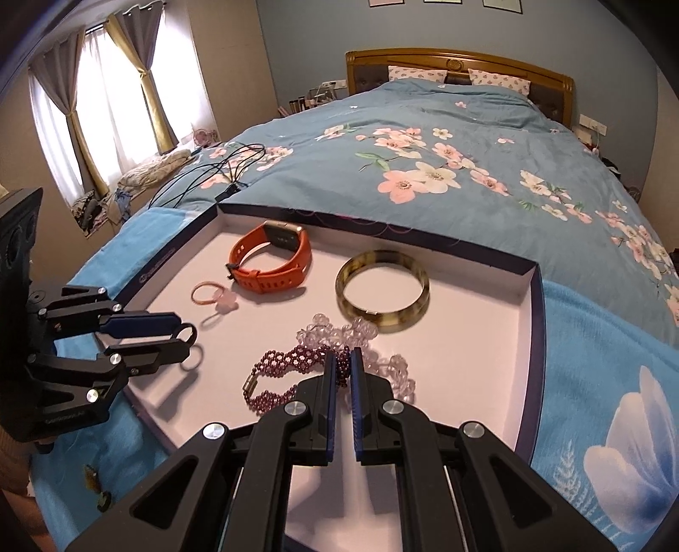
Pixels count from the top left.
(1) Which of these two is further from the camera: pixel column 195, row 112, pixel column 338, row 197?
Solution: Pixel column 195, row 112
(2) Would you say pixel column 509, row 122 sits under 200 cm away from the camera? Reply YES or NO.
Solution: YES
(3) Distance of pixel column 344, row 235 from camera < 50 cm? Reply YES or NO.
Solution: YES
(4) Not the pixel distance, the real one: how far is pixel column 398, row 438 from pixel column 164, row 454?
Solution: 14.4 cm
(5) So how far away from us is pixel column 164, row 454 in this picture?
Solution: 11.0 cm
